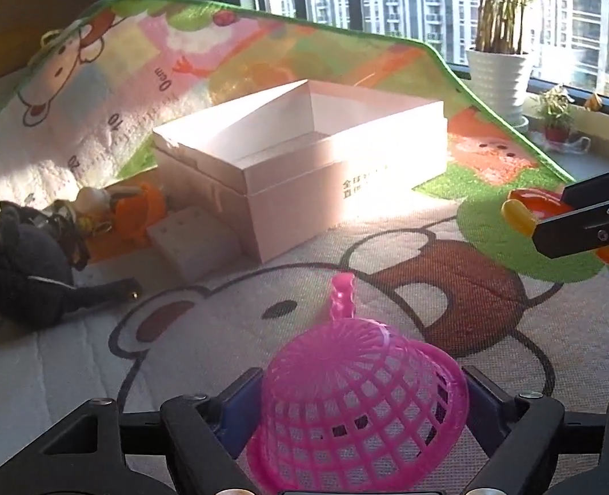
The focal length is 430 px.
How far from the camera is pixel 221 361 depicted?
0.729 ft

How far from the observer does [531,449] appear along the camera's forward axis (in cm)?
6.6

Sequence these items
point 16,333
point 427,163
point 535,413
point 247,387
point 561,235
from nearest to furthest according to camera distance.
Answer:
point 535,413
point 247,387
point 561,235
point 16,333
point 427,163

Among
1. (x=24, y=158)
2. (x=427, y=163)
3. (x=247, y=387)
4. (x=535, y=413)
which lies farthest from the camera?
(x=24, y=158)

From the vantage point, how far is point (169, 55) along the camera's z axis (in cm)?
65.7

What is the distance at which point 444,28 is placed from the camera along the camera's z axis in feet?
7.703

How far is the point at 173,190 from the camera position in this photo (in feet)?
1.277

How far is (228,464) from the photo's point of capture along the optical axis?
0.234 feet

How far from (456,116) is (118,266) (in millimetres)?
417

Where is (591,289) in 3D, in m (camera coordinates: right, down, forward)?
(0.176, 0.024, 0.221)

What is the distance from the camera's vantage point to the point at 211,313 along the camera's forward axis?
0.258 metres

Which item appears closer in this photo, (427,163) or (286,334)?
(286,334)

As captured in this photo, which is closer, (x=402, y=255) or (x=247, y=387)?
(x=247, y=387)

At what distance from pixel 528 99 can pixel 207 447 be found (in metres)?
2.211

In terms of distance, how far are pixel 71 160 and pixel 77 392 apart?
1.848 feet

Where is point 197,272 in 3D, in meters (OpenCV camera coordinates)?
(-0.074, 0.017, 0.289)

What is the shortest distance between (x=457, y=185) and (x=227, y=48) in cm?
49.7

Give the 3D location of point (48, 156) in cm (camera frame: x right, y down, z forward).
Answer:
(-45.9, -16.4, 65.3)

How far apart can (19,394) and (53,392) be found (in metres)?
0.028

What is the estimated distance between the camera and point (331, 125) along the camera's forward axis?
484 mm

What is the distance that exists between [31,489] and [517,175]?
405 millimetres

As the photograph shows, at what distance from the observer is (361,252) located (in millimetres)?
288
